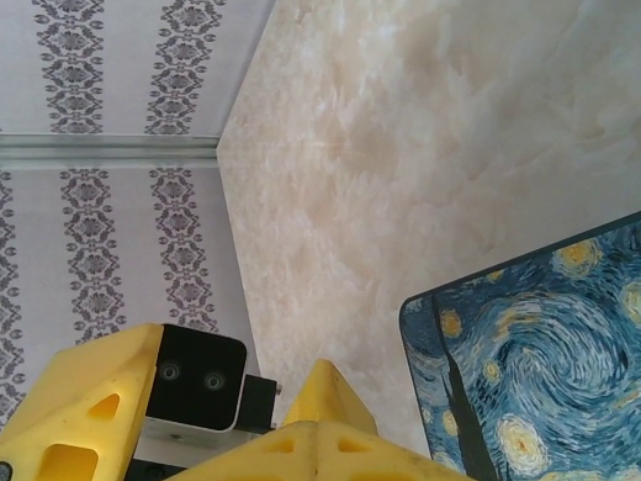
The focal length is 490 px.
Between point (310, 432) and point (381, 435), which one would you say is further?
point (381, 435)

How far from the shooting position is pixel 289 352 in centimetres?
58.6

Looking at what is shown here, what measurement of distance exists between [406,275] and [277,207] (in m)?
0.255

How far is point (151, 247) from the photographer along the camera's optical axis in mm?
762

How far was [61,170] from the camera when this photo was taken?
747 mm

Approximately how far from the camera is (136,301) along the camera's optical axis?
0.721 m

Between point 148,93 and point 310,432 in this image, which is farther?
point 148,93

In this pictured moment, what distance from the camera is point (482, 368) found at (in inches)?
7.69

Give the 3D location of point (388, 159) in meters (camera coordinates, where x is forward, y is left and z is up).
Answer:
(0.372, -0.052, 0.061)

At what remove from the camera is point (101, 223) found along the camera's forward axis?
743 mm

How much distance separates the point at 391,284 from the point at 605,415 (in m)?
0.235

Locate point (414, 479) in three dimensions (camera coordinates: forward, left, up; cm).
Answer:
(6.8, -1.4, -3.4)

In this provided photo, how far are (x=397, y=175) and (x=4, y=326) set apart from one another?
0.581 metres

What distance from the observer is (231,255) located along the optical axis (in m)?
0.797

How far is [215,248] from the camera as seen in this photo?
797 millimetres

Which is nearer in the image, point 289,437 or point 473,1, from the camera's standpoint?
point 289,437

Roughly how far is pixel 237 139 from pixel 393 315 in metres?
0.417
